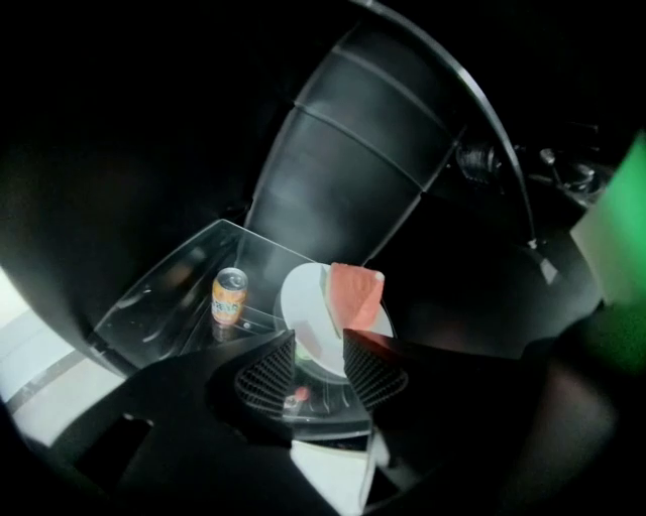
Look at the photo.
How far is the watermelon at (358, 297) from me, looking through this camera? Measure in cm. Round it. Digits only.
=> 15
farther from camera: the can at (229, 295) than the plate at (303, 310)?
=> yes
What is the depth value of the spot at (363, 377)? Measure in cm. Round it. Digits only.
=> 7
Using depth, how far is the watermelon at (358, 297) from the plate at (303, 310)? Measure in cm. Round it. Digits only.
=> 6
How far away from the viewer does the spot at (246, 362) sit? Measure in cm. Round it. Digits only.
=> 5
